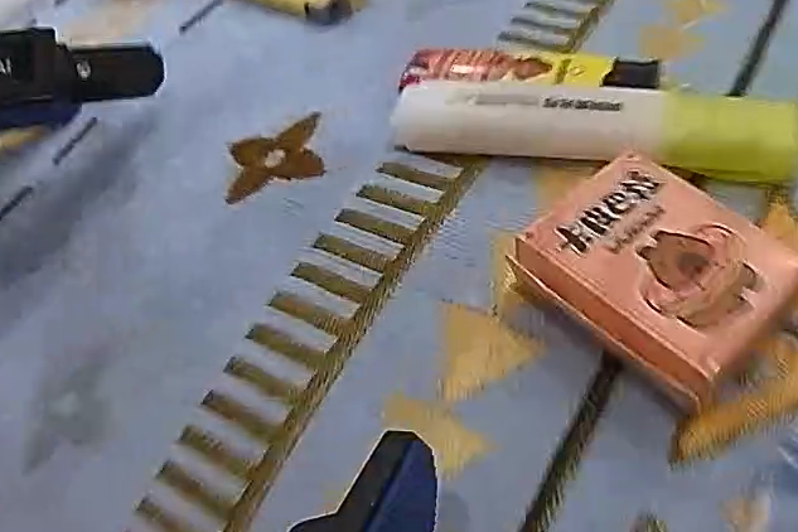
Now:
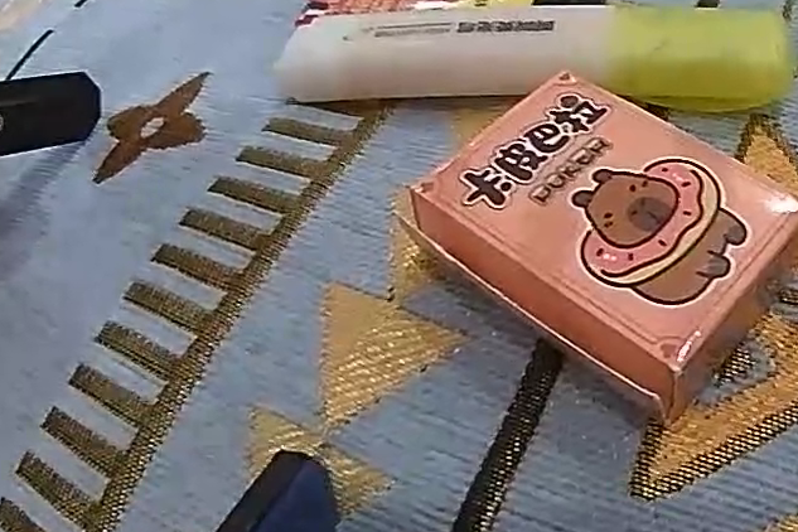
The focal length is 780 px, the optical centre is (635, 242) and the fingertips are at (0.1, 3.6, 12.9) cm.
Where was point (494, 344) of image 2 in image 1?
[571, 351]
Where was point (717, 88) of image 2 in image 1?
[747, 164]
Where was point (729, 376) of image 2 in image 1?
[745, 383]
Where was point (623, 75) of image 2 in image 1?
[674, 150]
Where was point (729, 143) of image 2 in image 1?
[753, 209]
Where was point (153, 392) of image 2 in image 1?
[302, 380]
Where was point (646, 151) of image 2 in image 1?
[691, 217]
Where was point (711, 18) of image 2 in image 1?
[744, 106]
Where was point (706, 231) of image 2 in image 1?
[733, 280]
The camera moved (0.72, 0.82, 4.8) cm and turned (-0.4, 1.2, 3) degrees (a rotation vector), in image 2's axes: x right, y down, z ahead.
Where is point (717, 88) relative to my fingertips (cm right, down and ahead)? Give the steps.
Same point in image 1: (747, 164)
Lens distortion: small
With the camera's turn undone = (747, 164) rotated by (0.4, -1.2, -3) degrees = (726, 153)
Shift in y = 153 - 88 = 65 px
Pixels from centre = 153 - 242 = -89 px
Depth = (focal length × move down - pixels from centre × move ahead) / shift = (780 × 0.82 - (-89) × 4.8) / 65 = (639.6 - (-427.2)) / 65 = 1066.8 / 65 = 16.4 cm
Right of the camera = (x - centre x) × depth / focal length = (717 - 635) × 16.4 / 780 = 1.7 cm
Down from the camera = (y - centre y) × depth / focal length = (88 - 242) × 16.4 / 780 = -3.2 cm
Offset = (right, down, depth) - fingertips = (1.7, -3.2, 16.4) - (0.1, 3.6, 12.9) = (1.6, -6.8, 3.5) cm
Between the fingers? no
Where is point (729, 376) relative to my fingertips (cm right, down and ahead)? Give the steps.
Same point in image 1: (745, 383)
Lens distortion: small
With the camera's turn undone = (745, 383) rotated by (0.4, -1.2, -3) degrees = (735, 372)
Shift in x = 735 - 729 = 6 px, too small to triangulate
Depth by eye ≈ 12.4 cm
Right of the camera = (x - centre x) × depth / focal length = (729 - 635) × 12.4 / 780 = 1.5 cm
Down from the camera = (y - centre y) × depth / focal length = (376 - 242) × 12.4 / 780 = 2.1 cm
Offset = (right, down, depth) - fingertips = (1.5, 2.1, 12.4) - (0.1, 3.6, 12.9) = (1.4, -1.5, -0.5) cm
Between the fingers? maybe
